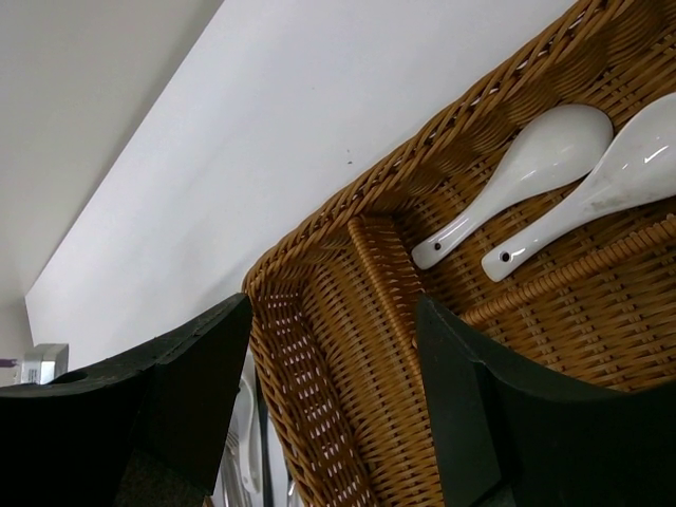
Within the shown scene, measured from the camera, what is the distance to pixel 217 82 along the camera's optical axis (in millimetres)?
442

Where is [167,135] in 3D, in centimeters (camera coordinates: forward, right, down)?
(50.2, -21.9, -14.0)

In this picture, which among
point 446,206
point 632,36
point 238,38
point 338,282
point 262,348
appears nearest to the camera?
point 632,36

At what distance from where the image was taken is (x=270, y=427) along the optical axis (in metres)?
0.395

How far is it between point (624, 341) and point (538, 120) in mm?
129

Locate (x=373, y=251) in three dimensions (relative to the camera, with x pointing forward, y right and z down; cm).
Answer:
(25.9, 1.6, 0.1)

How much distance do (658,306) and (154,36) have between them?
0.527 metres

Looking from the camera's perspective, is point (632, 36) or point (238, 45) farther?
point (238, 45)

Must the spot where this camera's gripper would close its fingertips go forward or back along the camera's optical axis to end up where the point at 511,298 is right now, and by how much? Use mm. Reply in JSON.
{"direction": "forward", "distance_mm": 55}

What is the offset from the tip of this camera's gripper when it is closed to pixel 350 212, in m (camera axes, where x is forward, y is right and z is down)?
(0.113, 0.008, -0.043)

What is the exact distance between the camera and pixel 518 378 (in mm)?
75

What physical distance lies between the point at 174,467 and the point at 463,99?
0.204m

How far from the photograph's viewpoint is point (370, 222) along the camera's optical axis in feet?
0.890

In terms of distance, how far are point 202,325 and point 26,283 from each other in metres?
0.894

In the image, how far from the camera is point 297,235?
28.6 centimetres

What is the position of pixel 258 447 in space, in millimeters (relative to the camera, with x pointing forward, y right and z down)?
(405, -87, 193)

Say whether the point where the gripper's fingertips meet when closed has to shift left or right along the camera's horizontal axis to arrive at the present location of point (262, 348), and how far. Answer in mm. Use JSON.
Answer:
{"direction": "left", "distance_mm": 57}

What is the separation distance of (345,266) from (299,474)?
153mm

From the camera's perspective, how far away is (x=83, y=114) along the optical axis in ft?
1.675

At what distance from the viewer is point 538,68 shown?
195 millimetres

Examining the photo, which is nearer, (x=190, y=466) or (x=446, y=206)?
(x=190, y=466)

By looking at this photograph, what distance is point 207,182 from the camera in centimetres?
45.3

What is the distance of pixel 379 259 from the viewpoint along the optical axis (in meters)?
0.261

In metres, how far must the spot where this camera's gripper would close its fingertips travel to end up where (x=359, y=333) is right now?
0.181

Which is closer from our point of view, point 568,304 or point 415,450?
point 568,304

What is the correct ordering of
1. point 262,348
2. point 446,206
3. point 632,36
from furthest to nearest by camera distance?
point 262,348
point 446,206
point 632,36

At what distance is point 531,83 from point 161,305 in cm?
47.3
